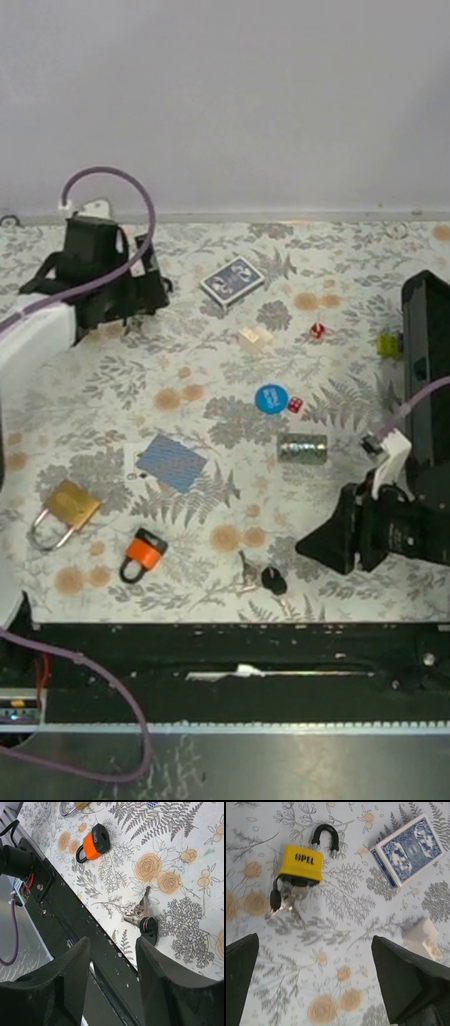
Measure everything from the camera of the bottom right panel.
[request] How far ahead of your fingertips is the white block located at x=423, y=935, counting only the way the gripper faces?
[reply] 2.7 inches
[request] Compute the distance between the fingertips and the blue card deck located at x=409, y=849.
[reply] 7.7 inches
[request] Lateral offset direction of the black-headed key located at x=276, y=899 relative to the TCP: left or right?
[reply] Left
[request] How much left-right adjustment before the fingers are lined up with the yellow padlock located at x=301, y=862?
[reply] 0.6 inches to the left
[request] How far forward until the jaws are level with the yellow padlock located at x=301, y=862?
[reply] 4.0 inches
